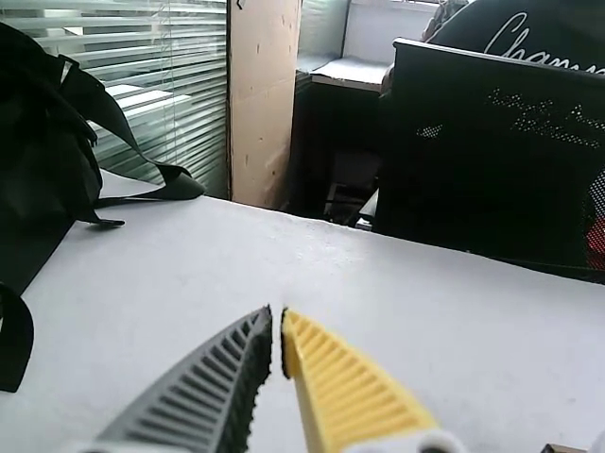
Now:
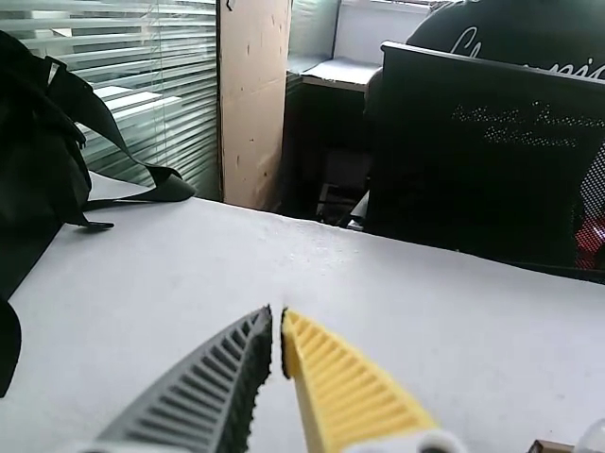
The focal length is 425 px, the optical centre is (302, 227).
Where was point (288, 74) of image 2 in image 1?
[298, 72]
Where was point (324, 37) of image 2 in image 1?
[334, 36]
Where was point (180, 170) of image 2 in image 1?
[189, 168]
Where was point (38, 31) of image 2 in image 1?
[50, 30]
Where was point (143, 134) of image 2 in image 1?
[153, 132]
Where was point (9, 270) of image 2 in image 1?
[21, 266]
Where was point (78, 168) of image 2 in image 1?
[90, 166]
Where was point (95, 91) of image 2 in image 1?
[107, 89]
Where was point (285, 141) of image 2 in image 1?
[294, 139]
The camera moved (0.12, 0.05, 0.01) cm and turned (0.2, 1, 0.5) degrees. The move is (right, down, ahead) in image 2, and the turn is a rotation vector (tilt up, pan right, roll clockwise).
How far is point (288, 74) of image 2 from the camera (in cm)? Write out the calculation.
Match in image 1: (298, 72)
Lens distortion: small
With the camera's turn undone = (298, 72) rotated by (-0.2, -1, -0.5) degrees = (289, 74)
Shift in x = 289 - 288 = 1 px, too small to triangulate
Depth by eye ≈ 146.6 cm
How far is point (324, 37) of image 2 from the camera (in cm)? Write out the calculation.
Match in image 1: (334, 36)
Lens distortion: small
With the camera's turn undone = (334, 36) rotated by (-0.2, -1, -0.5) degrees = (325, 38)
Shift in x = 325 - 324 = 1 px, too small to triangulate
Depth by eye ≈ 192.0 cm
